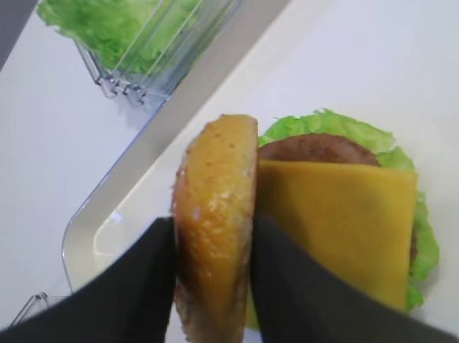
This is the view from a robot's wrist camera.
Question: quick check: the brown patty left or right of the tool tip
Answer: right

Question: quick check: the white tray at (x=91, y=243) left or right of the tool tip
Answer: left

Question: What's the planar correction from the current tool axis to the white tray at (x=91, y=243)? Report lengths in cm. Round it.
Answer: left by 11 cm, down by 12 cm

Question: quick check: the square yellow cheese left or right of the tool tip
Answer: right

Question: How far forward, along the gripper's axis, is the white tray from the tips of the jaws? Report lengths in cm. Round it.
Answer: 20 cm

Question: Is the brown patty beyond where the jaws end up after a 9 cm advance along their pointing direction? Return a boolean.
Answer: false

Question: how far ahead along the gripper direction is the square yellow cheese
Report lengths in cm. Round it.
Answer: 4 cm

